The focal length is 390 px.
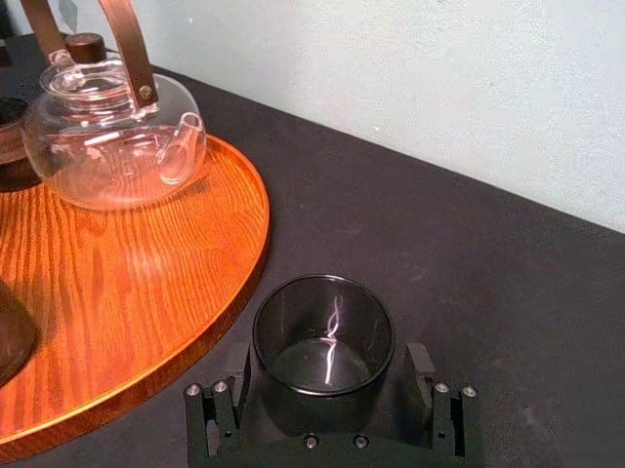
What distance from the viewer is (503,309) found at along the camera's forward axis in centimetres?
25.8

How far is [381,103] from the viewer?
0.395 metres

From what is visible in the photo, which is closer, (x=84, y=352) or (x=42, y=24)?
(x=84, y=352)

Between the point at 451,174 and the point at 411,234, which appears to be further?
the point at 451,174

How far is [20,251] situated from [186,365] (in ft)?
0.583

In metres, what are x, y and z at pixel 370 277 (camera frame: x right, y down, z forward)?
(0.040, 0.027, 0.278)

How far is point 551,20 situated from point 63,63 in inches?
14.65

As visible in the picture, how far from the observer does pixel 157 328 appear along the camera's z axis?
0.240 metres

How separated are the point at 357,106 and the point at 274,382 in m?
0.328

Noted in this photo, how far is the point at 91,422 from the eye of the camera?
0.630 feet

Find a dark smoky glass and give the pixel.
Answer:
[323, 341]

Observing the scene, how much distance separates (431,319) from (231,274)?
0.139 meters

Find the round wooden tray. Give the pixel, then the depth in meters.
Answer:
(117, 262), 0.281 meters

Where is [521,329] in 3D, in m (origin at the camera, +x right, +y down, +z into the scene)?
(0.134, 0.058, 0.247)

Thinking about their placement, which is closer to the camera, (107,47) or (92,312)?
(92,312)

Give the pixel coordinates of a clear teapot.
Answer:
(106, 136)

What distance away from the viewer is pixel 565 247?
0.992 ft

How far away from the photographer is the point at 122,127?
0.283 meters

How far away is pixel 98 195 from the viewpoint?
0.985 feet

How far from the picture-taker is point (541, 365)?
228mm
